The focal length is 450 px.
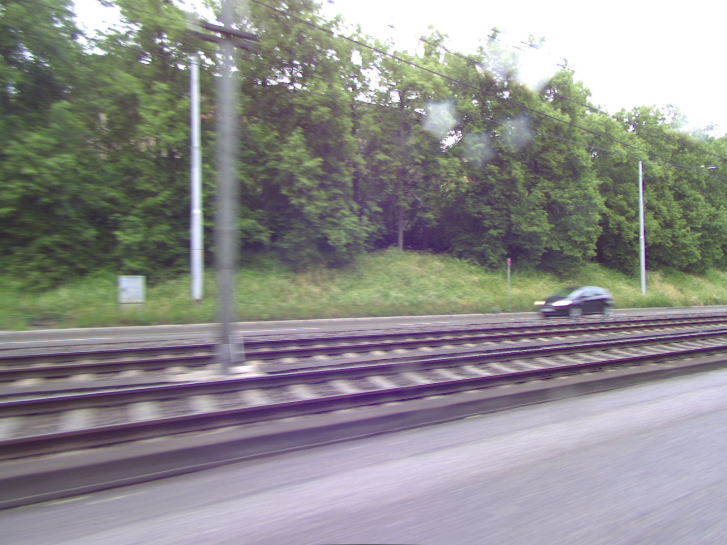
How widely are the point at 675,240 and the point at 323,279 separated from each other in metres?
36.3

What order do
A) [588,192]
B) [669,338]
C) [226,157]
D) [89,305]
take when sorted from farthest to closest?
[588,192] → [89,305] → [669,338] → [226,157]

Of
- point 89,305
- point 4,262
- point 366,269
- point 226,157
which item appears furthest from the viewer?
point 366,269

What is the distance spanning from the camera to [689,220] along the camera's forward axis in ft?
140

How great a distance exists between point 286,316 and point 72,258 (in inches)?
334

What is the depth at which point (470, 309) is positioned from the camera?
24.1 meters

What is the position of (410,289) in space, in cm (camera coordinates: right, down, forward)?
(252, 88, 2354)

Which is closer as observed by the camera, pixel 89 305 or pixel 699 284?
pixel 89 305

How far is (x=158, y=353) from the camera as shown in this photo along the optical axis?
8918mm

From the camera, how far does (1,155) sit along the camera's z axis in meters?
16.7

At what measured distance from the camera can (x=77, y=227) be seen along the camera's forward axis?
17.9 metres

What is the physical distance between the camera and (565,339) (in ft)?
36.4

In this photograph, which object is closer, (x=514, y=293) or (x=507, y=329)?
(x=507, y=329)

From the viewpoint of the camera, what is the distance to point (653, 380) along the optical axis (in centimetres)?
679

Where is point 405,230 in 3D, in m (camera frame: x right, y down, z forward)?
(3.96, -3.70, 41.42)

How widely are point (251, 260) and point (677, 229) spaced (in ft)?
127

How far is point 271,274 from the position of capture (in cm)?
2180

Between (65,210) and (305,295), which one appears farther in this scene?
(305,295)

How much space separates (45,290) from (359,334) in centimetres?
1262

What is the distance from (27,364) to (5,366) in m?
0.30

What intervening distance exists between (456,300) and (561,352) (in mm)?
14768

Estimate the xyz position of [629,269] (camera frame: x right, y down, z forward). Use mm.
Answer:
(23017, -294, 38327)

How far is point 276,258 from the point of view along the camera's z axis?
23.7m
